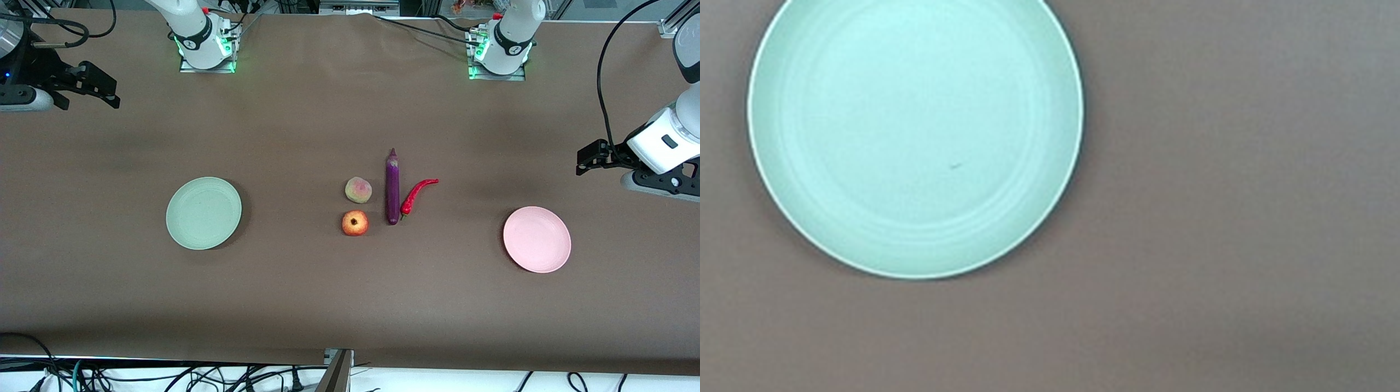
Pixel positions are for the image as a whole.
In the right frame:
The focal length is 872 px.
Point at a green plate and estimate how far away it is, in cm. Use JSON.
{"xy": [916, 108], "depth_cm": 60.0}
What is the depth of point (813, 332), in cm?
63.6
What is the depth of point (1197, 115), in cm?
60.1
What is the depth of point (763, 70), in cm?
58.7
